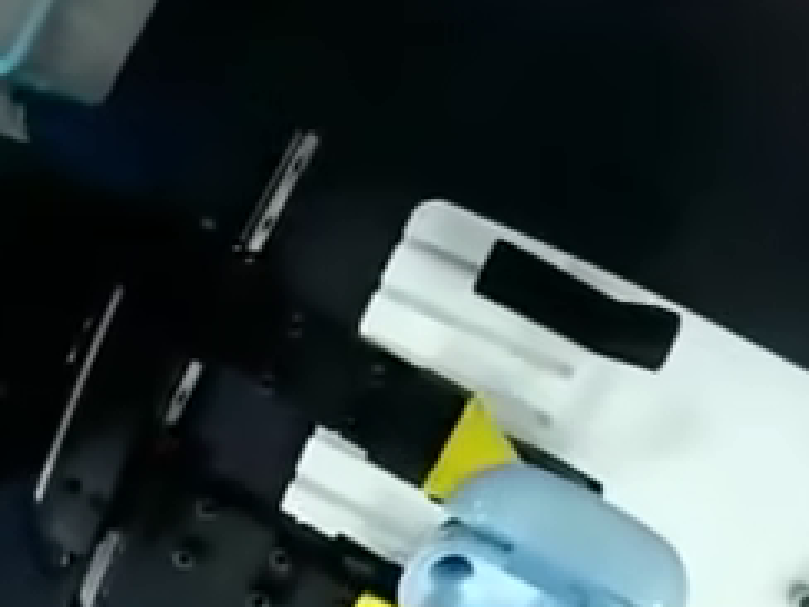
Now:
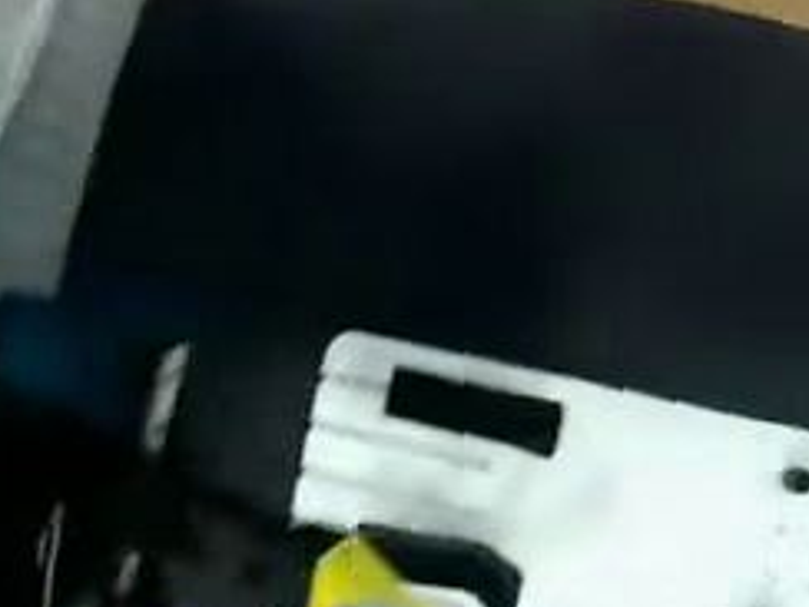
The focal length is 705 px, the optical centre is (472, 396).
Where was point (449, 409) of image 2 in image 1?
[541, 302]
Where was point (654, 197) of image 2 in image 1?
[778, 144]
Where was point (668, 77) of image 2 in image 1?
[807, 36]
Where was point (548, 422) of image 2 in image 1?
[661, 333]
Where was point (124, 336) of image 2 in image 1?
[172, 162]
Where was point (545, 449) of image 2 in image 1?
[650, 361]
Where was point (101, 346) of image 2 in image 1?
[142, 169]
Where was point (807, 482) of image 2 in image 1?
out of view
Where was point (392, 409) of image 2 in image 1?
[481, 289]
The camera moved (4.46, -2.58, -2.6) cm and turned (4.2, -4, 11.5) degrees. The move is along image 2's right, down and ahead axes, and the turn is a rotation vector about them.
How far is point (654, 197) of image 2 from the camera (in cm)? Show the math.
Same point in image 1: (778, 144)
Lens distortion: too large to triangulate
Depth ≈ 27.9 cm
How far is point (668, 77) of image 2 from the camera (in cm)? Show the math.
Same point in image 1: (807, 36)
Lens distortion: too large to triangulate
Depth ≈ 28.0 cm
